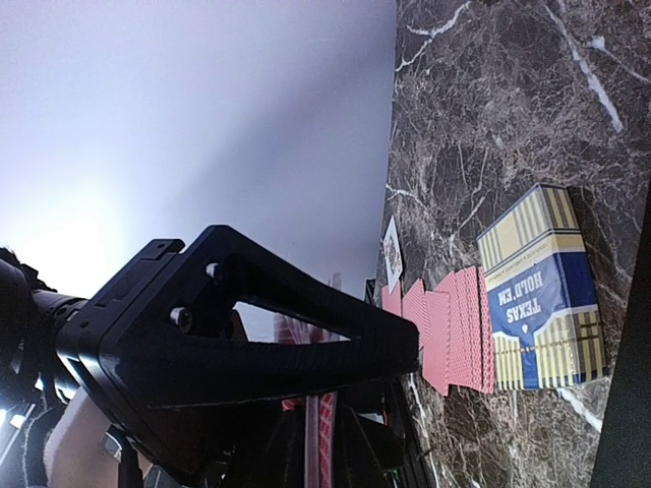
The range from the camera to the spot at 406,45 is 36.1 centimetres.
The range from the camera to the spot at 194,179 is 52.8 centimetres.
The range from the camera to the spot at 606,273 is 11.1 centimetres.
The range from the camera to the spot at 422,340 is 33.1 centimetres.
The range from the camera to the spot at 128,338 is 7.6 centimetres.
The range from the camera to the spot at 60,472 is 7.1 centimetres.
